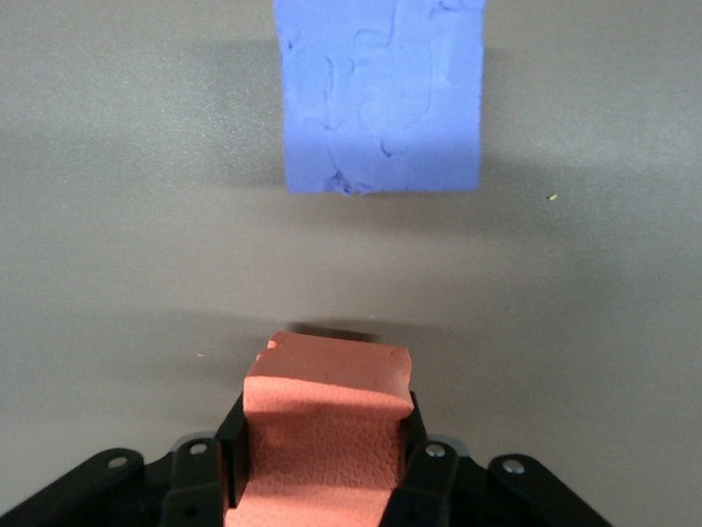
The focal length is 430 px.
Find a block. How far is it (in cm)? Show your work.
Location: (384, 74)
Opposite edges: (283, 97), (479, 97)
Size in the image = 479 - 283 = 196 px
Physical size ≈ 5.9 cm
Depth = focal length · physical size / size in the image = 430 · 5.9 / 196 = 12.9 cm
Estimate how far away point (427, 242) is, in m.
0.20
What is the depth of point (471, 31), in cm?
12.3
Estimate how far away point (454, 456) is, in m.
0.11
